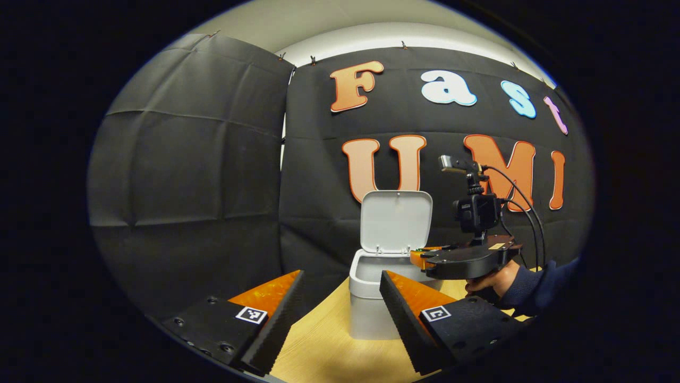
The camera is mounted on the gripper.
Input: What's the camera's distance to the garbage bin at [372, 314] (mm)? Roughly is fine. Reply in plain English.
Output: The depth is 306 millimetres.
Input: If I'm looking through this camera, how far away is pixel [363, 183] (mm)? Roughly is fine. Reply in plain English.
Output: Looks like 683 millimetres.
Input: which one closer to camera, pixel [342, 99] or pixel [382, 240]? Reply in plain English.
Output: Pixel [382, 240] is closest.
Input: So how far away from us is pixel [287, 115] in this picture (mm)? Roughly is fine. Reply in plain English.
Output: Roughly 777 millimetres.
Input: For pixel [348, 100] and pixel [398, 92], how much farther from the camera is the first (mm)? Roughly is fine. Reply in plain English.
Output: Roughly 98 millimetres.
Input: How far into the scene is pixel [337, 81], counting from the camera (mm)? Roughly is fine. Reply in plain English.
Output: Looks like 680 millimetres.
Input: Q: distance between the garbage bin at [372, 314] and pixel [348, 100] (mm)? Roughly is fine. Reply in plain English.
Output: Best guess: 895 millimetres.
